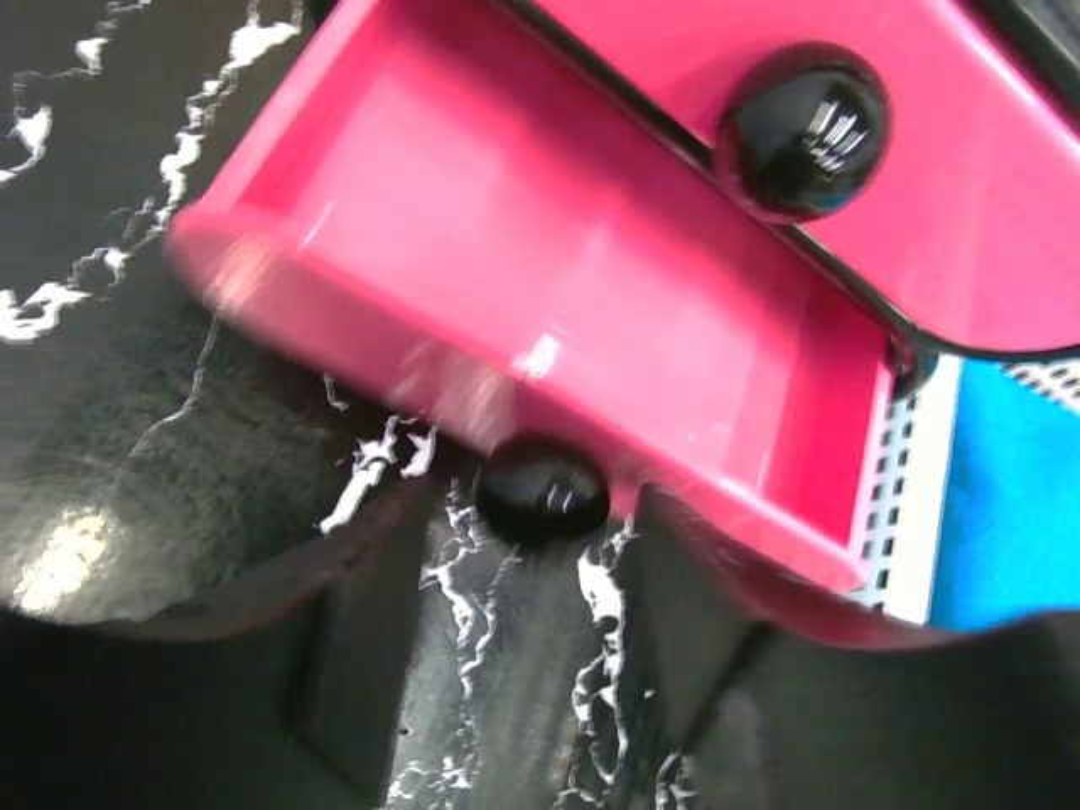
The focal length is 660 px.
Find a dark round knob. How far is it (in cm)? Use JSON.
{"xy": [804, 125], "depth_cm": 11.0}
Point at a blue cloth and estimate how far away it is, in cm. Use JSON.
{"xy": [1009, 539], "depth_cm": 21.4}
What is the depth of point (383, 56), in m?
0.165
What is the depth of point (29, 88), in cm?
20.0
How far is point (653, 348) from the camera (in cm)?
19.1
